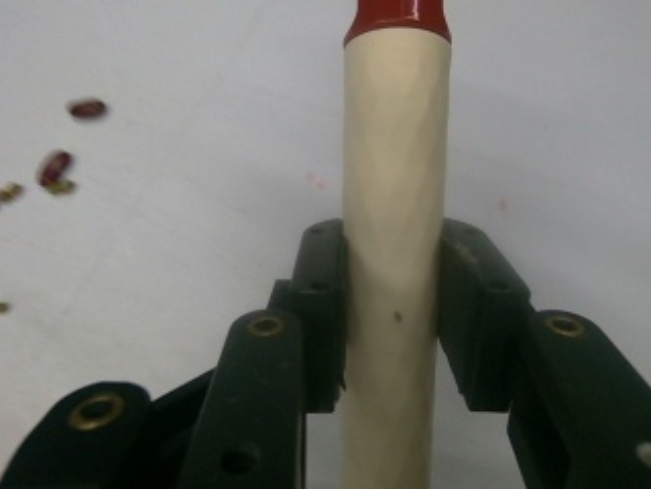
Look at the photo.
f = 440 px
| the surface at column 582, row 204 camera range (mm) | 163 |
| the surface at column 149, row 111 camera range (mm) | 201 |
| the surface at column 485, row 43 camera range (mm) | 196 |
